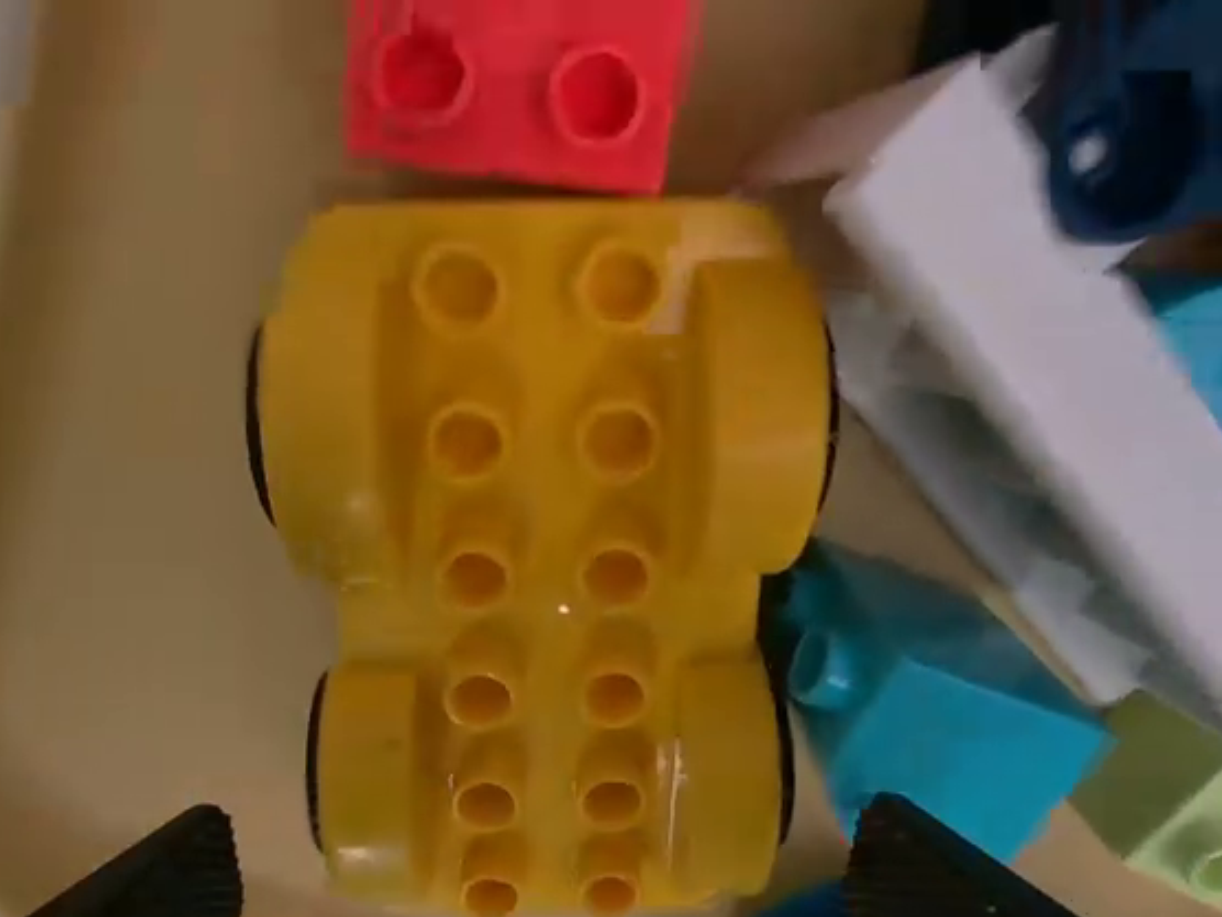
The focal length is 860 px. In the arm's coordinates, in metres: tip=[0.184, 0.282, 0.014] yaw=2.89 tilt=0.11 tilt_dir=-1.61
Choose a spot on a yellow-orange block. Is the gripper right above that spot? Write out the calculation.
Yellow-orange block: pixel (546, 416)
Going straight down, the gripper lands at: (547, 795)
Gap right in the picture ≈ -0.001 m
Gap up in the picture ≈ 0.046 m
Picture right, in the arm's axes = (cos(yaw), sin(yaw)) = (cos(2.89), sin(2.89)) = (-0.969, 0.249)
Picture up, in the arm's axes = (-sin(yaw), cos(yaw)) = (-0.249, -0.969)
Move = gap right * picture right + gap up * picture up = -0.001 * (-0.969, 0.249) + 0.046 * (-0.249, -0.969) = (-0.010, -0.045) m
Goal = tip + move = (0.184, 0.282) + (-0.010, -0.045) = (0.174, 0.237) m
Distance to move = sqrt((-0.010)^2 + (-0.045)^2) = 0.046 m
Lined up (within 0.02 m)? 0.046 >= 0.02, so no
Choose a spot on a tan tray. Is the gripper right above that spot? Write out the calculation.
Tan tray: pixel (130, 647)
Going straight down, the gripper lands at: (547, 795)
Gap right in the picture ≈ -0.066 m
Gap up in the picture ≈ 0.003 m
Picture right, in the arm's axes = (cos(yaw), sin(yaw)) = (cos(2.89), sin(2.89)) = (-0.969, 0.249)
Picture up, in the arm's axes = (-sin(yaw), cos(yaw)) = (-0.249, -0.969)
Move = gap right * picture right + gap up * picture up = -0.066 * (-0.969, 0.249) + 0.003 * (-0.249, -0.969) = (0.063, -0.019) m
Goal = tip + move = (0.184, 0.282) + (0.063, -0.019) = (0.247, 0.263) m
Distance to move = sqrt(0.063^2 + (-0.019)^2) = 0.066 m
Lined up (within 0.02 m)? 0.066 >= 0.02, so no
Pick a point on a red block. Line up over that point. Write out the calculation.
Red block: pixel (519, 89)
Going straight down, the gripper lands at: (547, 795)
Gap right in the picture ≈ -0.003 m
Gap up in the picture ≈ 0.078 m
Picture right, in the arm's axes = (cos(yaw), sin(yaw)) = (cos(2.89), sin(2.89)) = (-0.969, 0.249)
Picture up, in the arm's axes = (-sin(yaw), cos(yaw)) = (-0.249, -0.969)
Move = gap right * picture right + gap up * picture up = -0.003 * (-0.969, 0.249) + 0.078 * (-0.249, -0.969) = (-0.017, -0.076) m
Goal = tip + move = (0.184, 0.282) + (-0.017, -0.076) = (0.167, 0.206) m
Distance to move = sqrt((-0.017)^2 + (-0.076)^2) = 0.078 m
Lined up already (within 0.02 m)? 0.078 >= 0.02, so no
